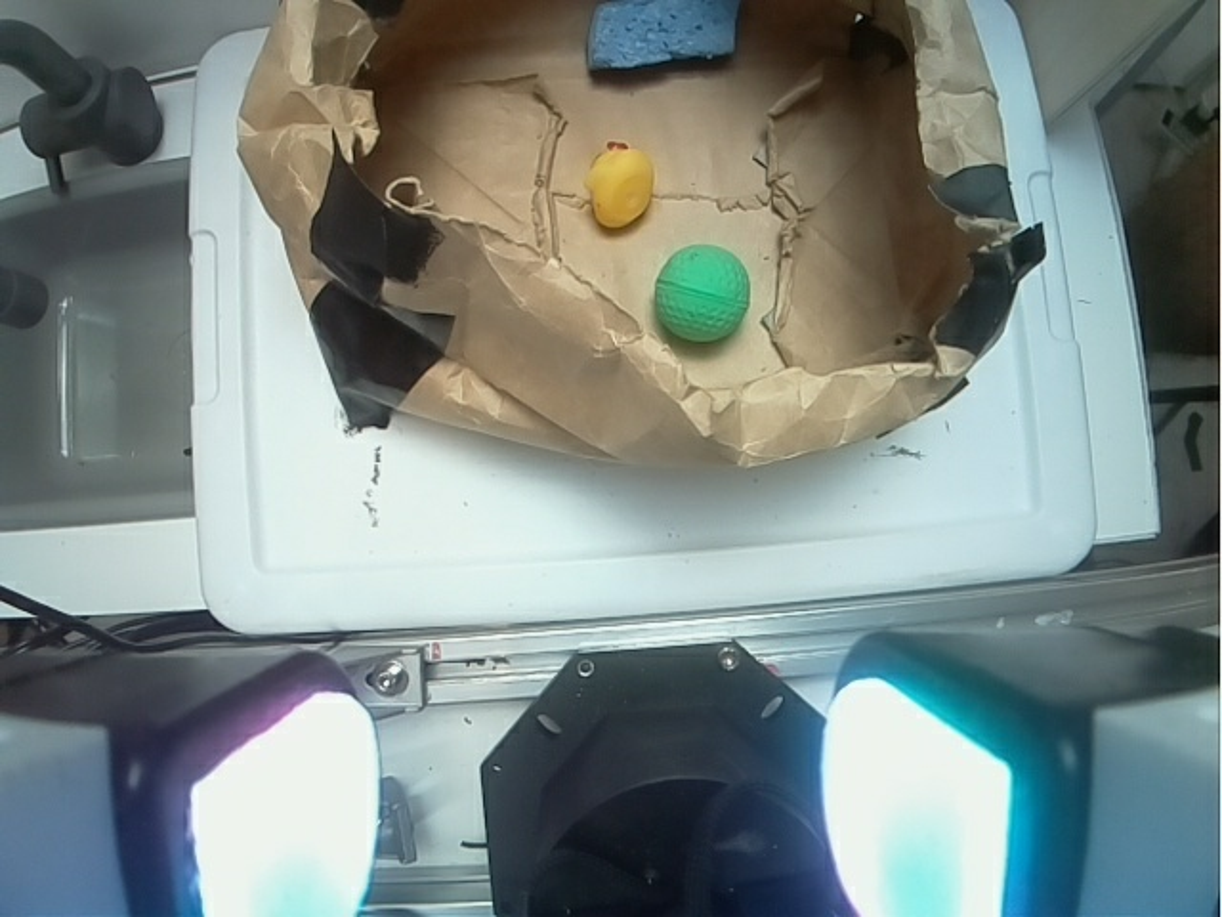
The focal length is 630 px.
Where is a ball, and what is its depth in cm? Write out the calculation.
Pixel: (701, 291)
Opposite edges: (702, 245), (702, 344)
Span in pixels = 344 - 245 = 99 px
True span ~ 4.2 cm
Distance from the camera = focal length * true span / span in pixels = 630 * 4.2 / 99 = 26.7 cm
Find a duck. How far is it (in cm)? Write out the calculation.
Pixel: (621, 188)
Opposite edges: (606, 227), (633, 147)
Span in pixels = sqrt((633 - 606)**2 + (227 - 147)**2) = 84 px
True span ~ 3.6 cm
Distance from the camera = focal length * true span / span in pixels = 630 * 3.6 / 84 = 27.0 cm
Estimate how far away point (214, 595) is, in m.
0.282
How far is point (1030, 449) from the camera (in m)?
0.286
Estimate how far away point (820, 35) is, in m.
0.281
